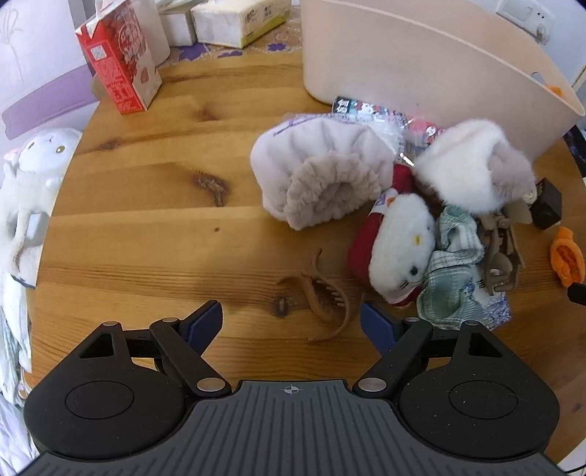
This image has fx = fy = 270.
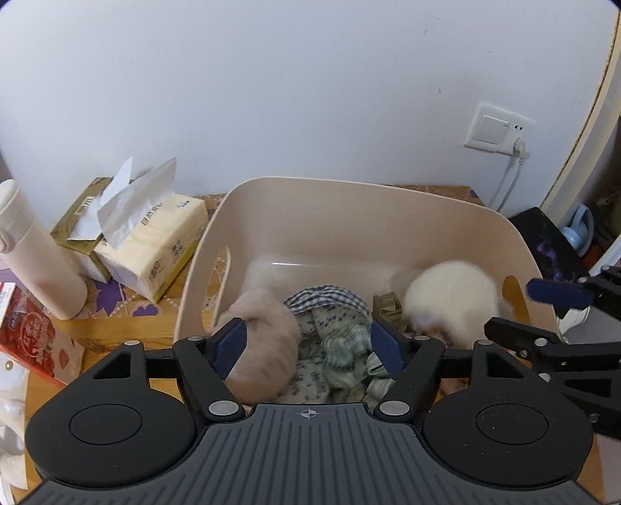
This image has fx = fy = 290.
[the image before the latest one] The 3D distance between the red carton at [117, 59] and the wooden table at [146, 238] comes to 178mm.
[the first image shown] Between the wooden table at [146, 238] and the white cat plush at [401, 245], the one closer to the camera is the white cat plush.
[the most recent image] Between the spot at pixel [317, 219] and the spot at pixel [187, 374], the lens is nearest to the spot at pixel [187, 374].
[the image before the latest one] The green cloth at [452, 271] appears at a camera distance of 140mm.
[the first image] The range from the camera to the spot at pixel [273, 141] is 156mm.
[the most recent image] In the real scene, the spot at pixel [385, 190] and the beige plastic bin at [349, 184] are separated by 35mm, point to point.
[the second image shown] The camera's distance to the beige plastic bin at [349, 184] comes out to 260mm.
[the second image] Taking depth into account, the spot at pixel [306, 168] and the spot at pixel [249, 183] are 184mm apart.
